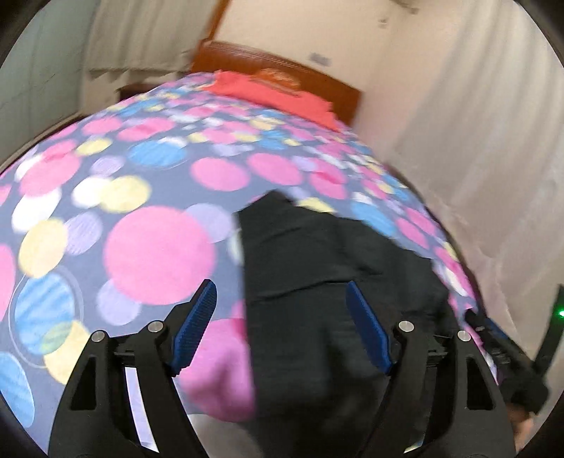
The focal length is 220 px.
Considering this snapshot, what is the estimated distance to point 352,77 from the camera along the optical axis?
1520 mm

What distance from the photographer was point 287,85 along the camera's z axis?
122.7 centimetres

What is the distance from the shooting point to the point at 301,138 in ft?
2.858

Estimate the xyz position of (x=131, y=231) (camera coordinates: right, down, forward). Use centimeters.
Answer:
(-22.1, 0.6, 26.1)

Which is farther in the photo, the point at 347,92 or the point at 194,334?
the point at 347,92

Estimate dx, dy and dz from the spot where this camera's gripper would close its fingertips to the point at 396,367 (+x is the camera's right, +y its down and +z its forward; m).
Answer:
(0.038, 0.011, -0.077)

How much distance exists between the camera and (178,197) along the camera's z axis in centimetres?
35.5

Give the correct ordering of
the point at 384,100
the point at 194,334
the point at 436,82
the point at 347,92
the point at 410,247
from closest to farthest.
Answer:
the point at 194,334
the point at 410,247
the point at 436,82
the point at 384,100
the point at 347,92

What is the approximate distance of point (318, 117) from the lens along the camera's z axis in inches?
50.81

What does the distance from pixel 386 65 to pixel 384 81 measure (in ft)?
0.643

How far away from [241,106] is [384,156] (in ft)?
2.923

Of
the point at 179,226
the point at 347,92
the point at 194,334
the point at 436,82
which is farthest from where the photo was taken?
the point at 347,92

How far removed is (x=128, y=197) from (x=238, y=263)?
225 millimetres

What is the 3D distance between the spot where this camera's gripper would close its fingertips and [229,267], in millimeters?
188

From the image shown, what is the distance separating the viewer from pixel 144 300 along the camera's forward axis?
207 mm

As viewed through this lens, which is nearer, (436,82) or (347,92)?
(436,82)

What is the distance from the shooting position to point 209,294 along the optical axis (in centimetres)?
10.3

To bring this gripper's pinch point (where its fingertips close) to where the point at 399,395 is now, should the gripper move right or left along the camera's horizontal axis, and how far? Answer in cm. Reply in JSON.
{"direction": "right", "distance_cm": 3.3}

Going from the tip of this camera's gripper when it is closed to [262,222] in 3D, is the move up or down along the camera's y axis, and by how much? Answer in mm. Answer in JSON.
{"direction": "up", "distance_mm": 42}

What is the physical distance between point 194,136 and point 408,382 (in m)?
0.674

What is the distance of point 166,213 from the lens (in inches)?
12.50

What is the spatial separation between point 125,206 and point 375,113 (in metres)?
1.669

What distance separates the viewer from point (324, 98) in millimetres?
1587

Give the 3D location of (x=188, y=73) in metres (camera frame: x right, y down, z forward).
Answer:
(-0.795, -1.294, 1.347)

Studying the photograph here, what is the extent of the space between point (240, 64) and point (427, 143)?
1.487 m

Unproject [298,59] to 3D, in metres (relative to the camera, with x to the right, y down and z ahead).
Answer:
(0.130, -1.409, 1.413)

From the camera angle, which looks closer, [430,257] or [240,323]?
[240,323]
